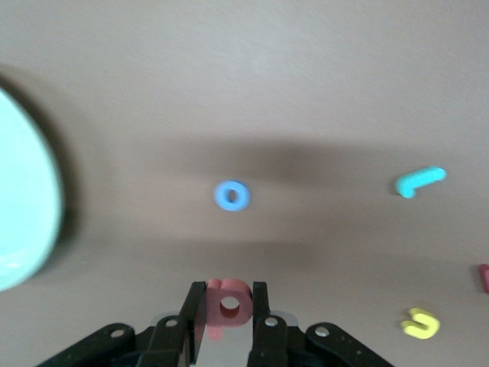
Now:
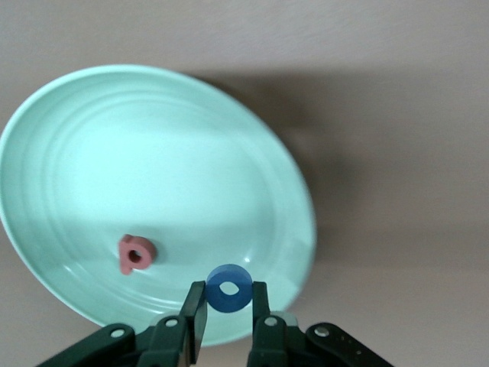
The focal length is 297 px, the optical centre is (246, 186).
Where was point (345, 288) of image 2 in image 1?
[117, 257]
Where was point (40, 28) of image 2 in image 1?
out of view
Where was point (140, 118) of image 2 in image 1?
out of view
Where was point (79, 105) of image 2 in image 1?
out of view
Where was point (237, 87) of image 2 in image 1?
[19, 81]
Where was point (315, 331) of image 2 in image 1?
on the gripper
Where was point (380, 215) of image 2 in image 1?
[132, 193]
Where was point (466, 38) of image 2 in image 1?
[165, 66]
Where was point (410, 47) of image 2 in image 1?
[131, 67]
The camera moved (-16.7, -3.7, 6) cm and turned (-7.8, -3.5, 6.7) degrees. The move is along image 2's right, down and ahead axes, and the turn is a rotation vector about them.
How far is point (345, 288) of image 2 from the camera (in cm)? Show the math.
Match in image 1: (117, 257)
Lens distortion: small
With the camera's turn undone = (117, 257) rotated by (7.8, 3.5, -6.7) degrees = (147, 227)
Disparity in x = 147 - 345 = -198 px
Pixels from centre = 147 - 246 = -99 px
Depth = (focal length * move right - pixels from centre * move ahead) / disparity = (297 * (-16.7) - (-99) * 6) / (-198) = (-4959.9 - (-594)) / (-198) = -4365.9 / (-198) = 22.0 cm
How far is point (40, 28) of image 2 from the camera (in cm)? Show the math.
Match in image 1: out of view, so can't triangulate
Estimated depth ≈ 16.3 cm
